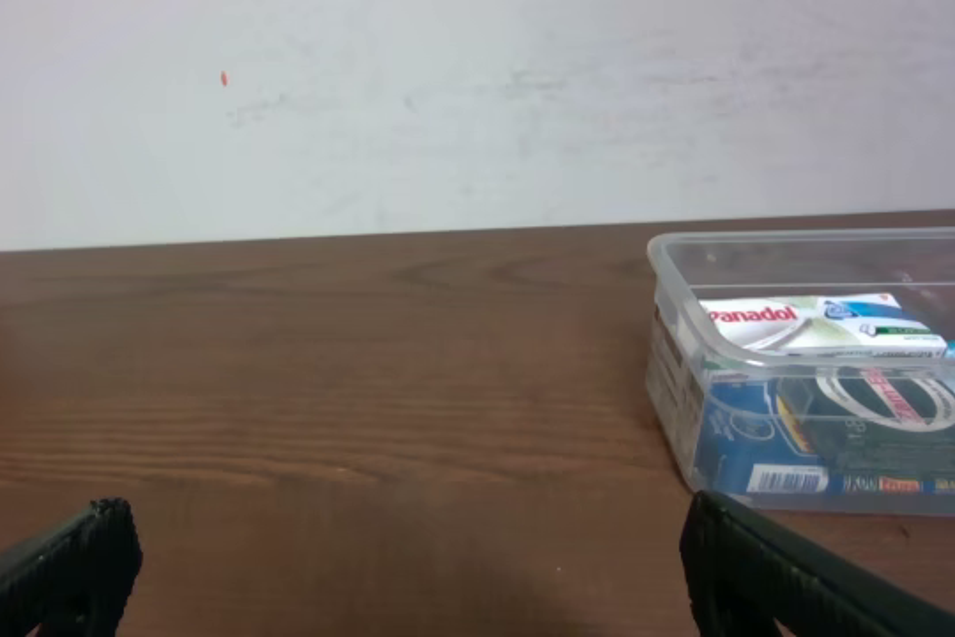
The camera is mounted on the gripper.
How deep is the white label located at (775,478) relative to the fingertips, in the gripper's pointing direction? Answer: 14.6cm.
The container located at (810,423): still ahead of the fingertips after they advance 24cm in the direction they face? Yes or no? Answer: No.
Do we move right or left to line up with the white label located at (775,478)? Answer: Right.
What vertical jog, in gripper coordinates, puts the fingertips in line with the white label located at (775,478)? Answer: Down: 12.0cm.
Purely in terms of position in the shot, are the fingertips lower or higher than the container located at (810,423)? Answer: Lower.
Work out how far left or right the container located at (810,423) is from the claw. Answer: Right: 18.9cm.
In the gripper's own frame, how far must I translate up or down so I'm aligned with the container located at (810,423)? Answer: Down: 8.4cm.
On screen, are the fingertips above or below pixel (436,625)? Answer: Above.
